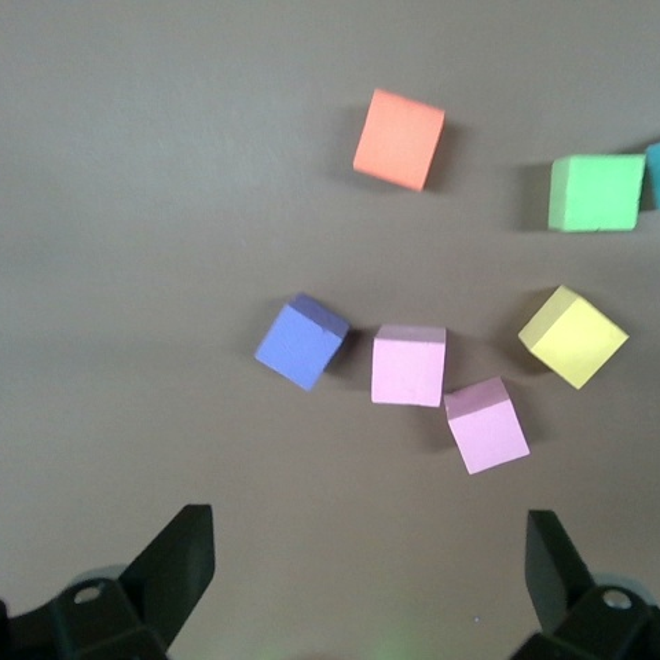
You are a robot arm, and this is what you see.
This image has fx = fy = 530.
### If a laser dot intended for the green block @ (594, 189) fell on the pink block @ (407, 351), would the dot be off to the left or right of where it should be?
left

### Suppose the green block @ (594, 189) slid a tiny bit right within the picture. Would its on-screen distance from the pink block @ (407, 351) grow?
yes

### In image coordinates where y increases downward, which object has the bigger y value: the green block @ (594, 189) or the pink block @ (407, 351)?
the pink block

